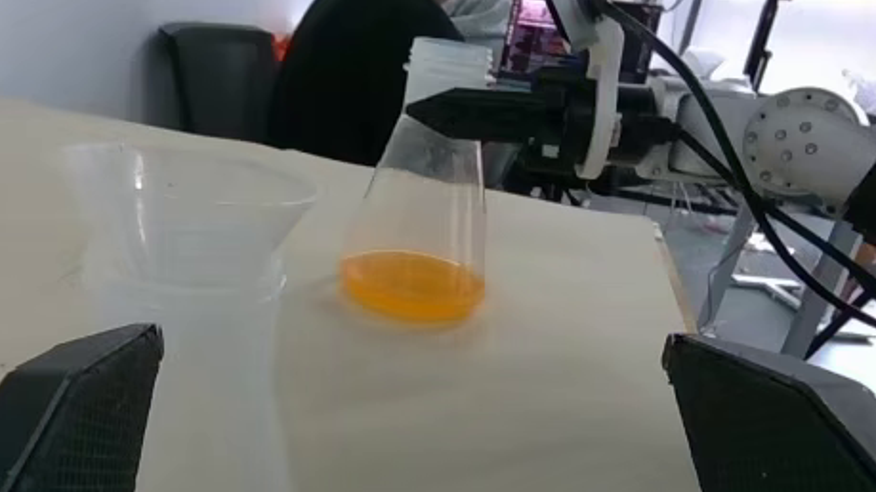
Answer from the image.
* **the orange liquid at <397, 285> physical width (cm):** 4.1
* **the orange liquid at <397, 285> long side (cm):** 8.7
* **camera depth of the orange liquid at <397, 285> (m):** 0.445
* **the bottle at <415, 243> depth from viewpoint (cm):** 43.4
